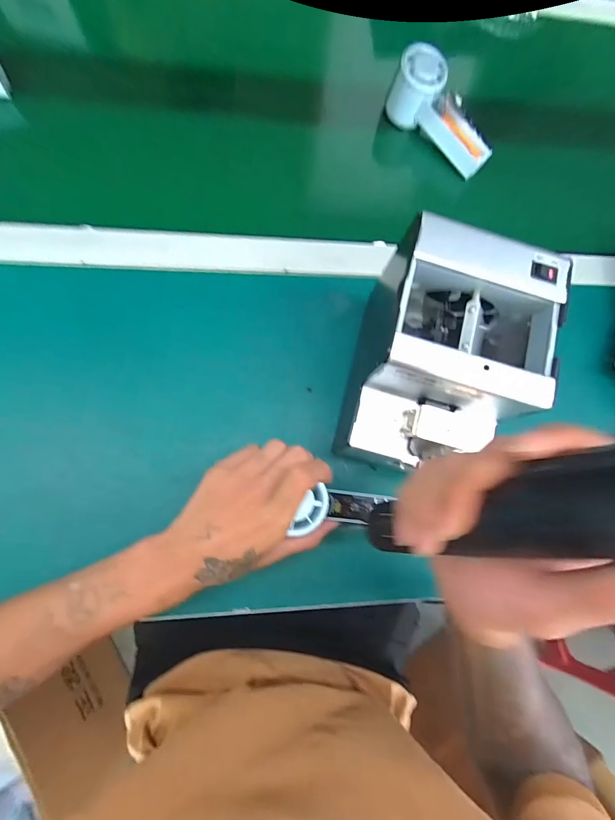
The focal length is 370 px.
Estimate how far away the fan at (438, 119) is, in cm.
44.8
